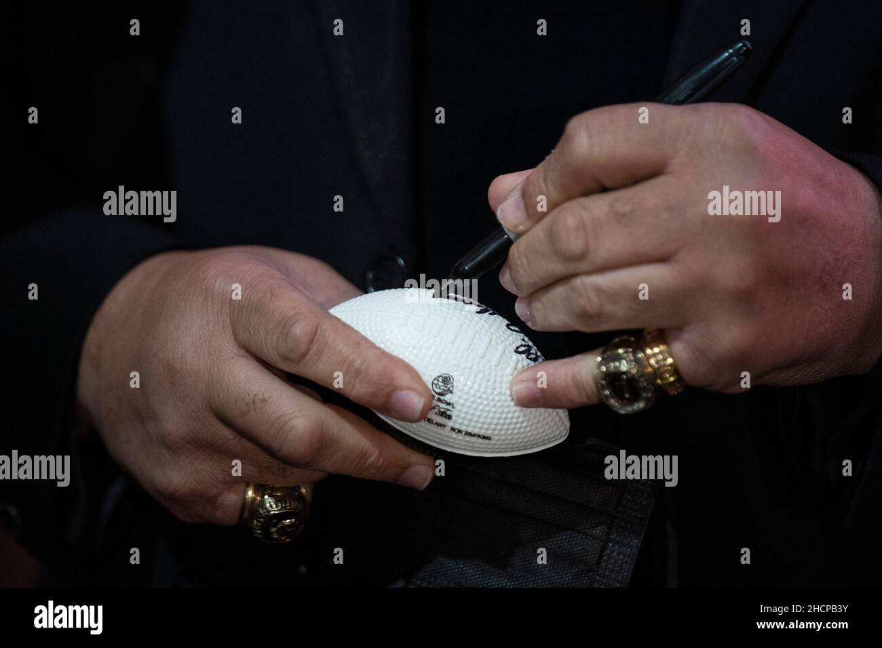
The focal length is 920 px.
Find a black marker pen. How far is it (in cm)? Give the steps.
Pixel: (670, 96)
Edges: (450, 278), (750, 43)
Span in pixels = √((750 − 450)² + (278 − 43)²) = 381 px
Real span ≈ 13.2 cm
Distance from the camera = focal length × real span ÷ span in pixels = 920 × 13.2 ÷ 381 = 31.9 cm
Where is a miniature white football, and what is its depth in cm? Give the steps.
Pixel: (459, 371)
Edges: (368, 293), (543, 449)
Span in pixels = √((543 − 368)² + (449 − 293)²) = 234 px
Real span ≈ 8.2 cm
Distance from the camera = focal length × real span ÷ span in pixels = 920 × 8.2 ÷ 234 = 32.2 cm
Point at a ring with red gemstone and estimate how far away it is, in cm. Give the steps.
Pixel: (625, 377)
Edges: (616, 337), (634, 413)
Span in pixels = √((634 − 616)² + (413 − 337)²) = 78 px
Real span ≈ 2.5 cm
Distance from the camera = focal length × real span ÷ span in pixels = 920 × 2.5 ÷ 78 = 29.5 cm
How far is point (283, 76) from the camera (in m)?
0.405
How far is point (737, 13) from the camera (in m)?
0.355
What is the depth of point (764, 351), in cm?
28.5
